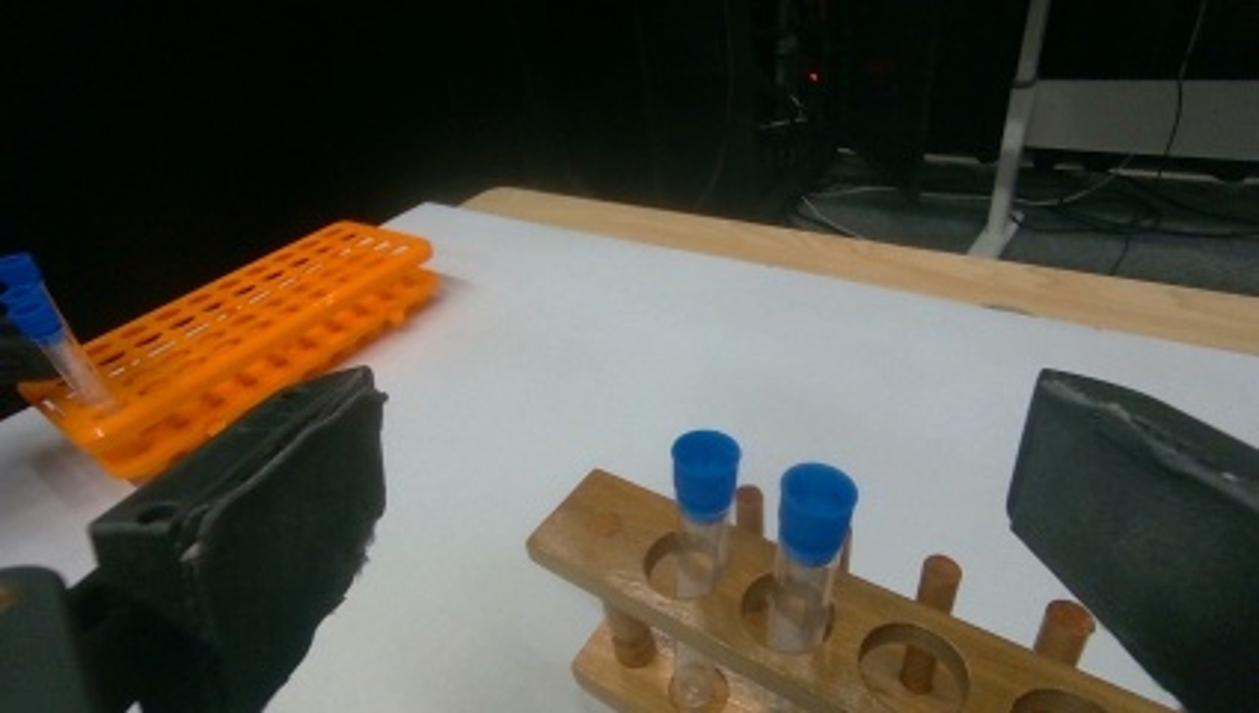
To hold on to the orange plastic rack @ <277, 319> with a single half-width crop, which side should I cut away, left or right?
right
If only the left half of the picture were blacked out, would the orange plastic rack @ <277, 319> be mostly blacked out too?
yes
